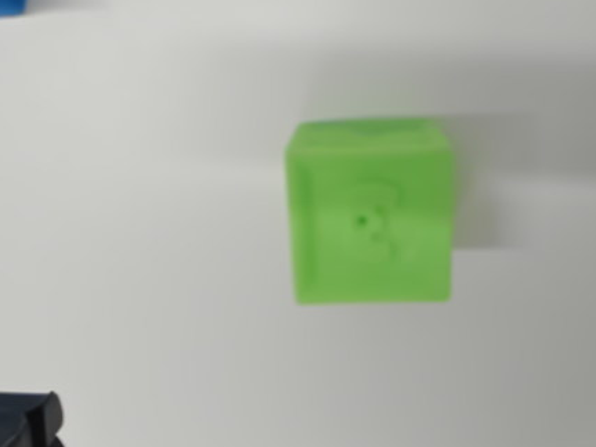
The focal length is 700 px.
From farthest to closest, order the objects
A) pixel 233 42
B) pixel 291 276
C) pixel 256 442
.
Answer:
pixel 256 442 → pixel 291 276 → pixel 233 42

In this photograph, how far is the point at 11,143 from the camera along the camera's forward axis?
28.6cm

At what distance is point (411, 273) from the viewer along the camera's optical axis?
0.233m

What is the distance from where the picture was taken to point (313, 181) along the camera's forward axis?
0.738 ft

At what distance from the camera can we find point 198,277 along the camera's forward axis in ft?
0.966

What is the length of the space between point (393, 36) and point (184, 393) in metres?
0.174

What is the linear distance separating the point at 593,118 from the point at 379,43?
87 millimetres

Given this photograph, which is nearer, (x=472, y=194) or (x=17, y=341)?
(x=472, y=194)

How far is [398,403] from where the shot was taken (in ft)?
0.993

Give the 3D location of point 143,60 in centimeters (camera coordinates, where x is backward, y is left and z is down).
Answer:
(-27.2, 5.8, -6.1)

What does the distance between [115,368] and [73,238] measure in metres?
0.060

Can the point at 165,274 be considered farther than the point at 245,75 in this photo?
Yes

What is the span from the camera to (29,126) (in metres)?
0.283

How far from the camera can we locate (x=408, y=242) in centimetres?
23.0

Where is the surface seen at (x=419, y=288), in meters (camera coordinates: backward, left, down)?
(-0.235, -0.041, 0.022)

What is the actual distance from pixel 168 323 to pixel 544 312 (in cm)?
15.8

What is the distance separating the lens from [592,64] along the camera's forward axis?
255mm

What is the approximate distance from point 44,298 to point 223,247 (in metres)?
0.079

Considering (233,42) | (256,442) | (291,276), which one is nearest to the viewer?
(233,42)

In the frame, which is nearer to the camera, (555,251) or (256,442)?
(555,251)

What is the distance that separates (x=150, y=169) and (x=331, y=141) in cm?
8.4

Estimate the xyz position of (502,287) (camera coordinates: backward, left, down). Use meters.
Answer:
(-0.283, -0.084, 0.026)

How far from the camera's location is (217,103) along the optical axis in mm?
273
